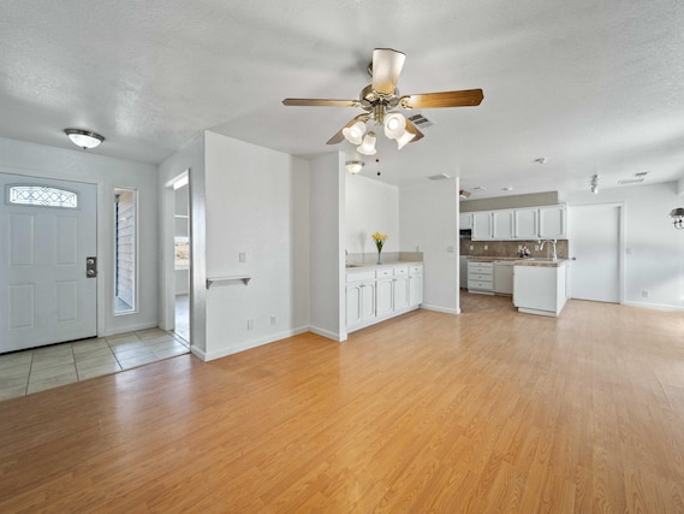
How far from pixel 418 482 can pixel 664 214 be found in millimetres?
7378

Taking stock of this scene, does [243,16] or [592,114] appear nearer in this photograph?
[243,16]

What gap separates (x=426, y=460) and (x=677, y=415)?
2057mm

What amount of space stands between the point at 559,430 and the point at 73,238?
574 centimetres

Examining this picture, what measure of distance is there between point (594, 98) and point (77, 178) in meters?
5.96

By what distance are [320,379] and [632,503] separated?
2191mm

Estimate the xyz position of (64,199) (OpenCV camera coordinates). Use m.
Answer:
(-3.69, -0.77, 4.01)

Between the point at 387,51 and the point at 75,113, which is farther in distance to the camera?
the point at 75,113

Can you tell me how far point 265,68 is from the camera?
2057 millimetres

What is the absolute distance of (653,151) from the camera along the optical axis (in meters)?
3.58

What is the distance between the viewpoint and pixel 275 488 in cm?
158

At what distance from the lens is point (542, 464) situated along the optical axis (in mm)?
1655

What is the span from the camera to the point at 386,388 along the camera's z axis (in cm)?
260

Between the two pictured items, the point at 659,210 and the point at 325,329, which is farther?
the point at 659,210

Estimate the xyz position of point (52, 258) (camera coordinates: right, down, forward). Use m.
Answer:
(-3.74, 0.02, 3.91)

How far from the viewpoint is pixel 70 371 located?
311cm

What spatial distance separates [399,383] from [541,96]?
2804mm

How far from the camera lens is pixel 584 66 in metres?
1.93

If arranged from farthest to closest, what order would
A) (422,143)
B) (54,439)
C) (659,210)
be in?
(659,210) → (422,143) → (54,439)

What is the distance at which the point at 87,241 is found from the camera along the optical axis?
4139 millimetres

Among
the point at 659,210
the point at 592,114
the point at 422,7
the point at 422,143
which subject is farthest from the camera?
the point at 659,210

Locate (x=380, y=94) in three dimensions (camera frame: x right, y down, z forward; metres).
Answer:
(0.25, -1.03, 1.82)

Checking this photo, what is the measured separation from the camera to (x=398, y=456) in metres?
1.76
